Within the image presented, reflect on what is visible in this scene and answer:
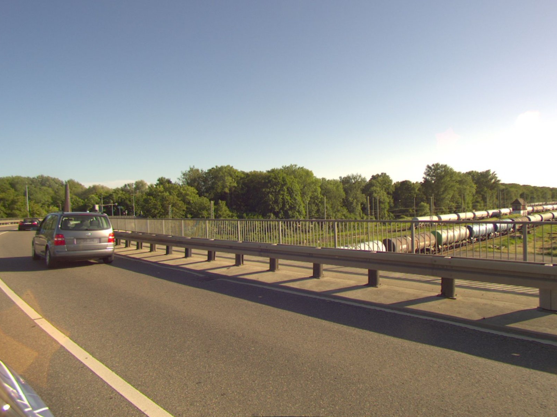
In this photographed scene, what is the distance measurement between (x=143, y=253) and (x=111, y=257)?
319 centimetres

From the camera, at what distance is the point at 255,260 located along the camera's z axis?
9751mm

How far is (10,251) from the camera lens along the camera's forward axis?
615 inches

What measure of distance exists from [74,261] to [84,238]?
0.58 m

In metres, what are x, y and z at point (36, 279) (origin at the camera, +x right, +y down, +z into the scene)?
(-5.71, 1.63, 8.35)

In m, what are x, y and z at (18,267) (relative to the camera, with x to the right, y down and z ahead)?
(-7.72, 1.70, 10.56)

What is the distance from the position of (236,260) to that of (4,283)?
5273mm

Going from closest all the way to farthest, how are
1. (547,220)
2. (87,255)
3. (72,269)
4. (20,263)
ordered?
1. (547,220)
2. (87,255)
3. (72,269)
4. (20,263)

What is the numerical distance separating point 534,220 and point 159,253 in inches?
429

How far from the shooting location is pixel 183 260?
1059 cm

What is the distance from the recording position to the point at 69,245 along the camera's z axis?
8.99 m

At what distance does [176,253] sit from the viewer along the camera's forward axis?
12293mm

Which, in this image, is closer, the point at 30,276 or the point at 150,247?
the point at 30,276

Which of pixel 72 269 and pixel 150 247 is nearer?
pixel 72 269

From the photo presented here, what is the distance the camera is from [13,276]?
29.0ft

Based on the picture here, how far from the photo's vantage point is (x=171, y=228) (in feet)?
58.8

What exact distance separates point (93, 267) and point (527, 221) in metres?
11.0

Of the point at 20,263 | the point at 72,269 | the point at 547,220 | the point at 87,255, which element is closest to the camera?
the point at 547,220

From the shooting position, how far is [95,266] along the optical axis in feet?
33.8

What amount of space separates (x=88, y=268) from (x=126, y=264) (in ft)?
3.27

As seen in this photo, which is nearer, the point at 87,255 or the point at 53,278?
the point at 53,278

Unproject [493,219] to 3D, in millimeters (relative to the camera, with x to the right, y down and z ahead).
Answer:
(4586, 226, 7274)

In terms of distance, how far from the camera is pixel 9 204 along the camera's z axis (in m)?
71.0
